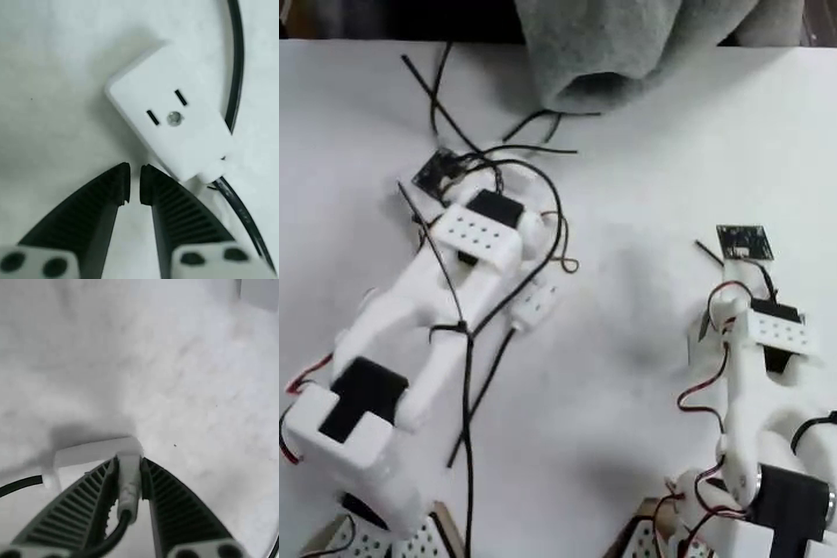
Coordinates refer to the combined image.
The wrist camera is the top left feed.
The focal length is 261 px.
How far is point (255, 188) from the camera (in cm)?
14.0
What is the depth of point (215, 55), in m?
0.12
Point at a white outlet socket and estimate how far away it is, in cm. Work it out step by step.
Location: (172, 122)
Endpoints: (134, 61), (221, 174)
Size in pixels = sqrt((221 - 134)^2 + (174 - 61)^2) = 143 px
True size: about 6.5 cm
Depth = focal length * true size / size in pixels = 261 * 6.5 / 143 = 11.9 cm
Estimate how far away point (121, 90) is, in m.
0.11
